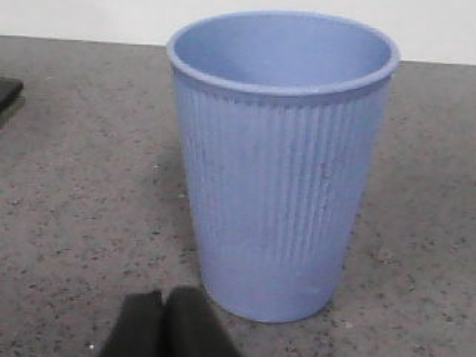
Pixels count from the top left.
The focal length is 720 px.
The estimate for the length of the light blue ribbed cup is 12.1 centimetres.
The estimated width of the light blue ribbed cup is 6.7 centimetres.
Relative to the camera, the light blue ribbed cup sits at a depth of 23.5 centimetres.
